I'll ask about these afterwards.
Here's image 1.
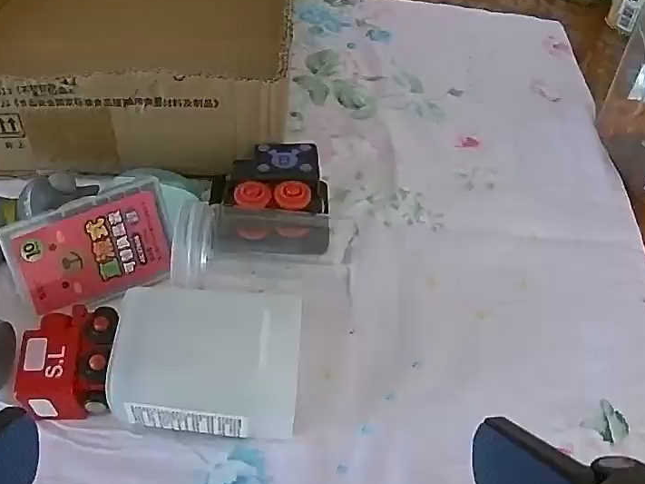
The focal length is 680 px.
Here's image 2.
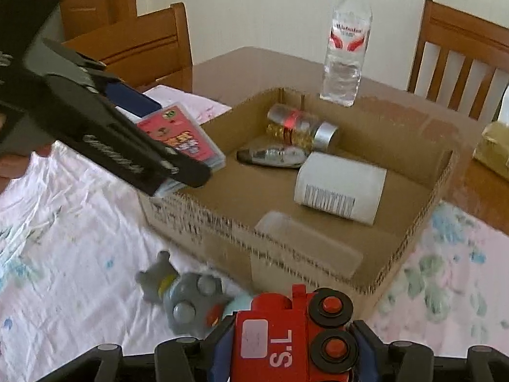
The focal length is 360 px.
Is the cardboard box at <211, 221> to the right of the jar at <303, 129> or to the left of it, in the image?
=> left
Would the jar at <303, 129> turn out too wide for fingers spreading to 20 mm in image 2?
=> Yes.
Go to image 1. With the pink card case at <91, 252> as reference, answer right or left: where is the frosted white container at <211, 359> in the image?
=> right
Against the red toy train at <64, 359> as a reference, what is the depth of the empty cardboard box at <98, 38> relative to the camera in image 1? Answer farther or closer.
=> farther
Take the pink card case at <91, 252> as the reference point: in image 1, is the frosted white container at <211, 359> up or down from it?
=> down
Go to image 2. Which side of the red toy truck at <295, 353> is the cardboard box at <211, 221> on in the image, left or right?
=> left
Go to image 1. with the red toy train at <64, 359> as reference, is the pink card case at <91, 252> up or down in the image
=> up
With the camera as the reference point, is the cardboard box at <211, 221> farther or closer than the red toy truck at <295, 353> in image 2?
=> farther
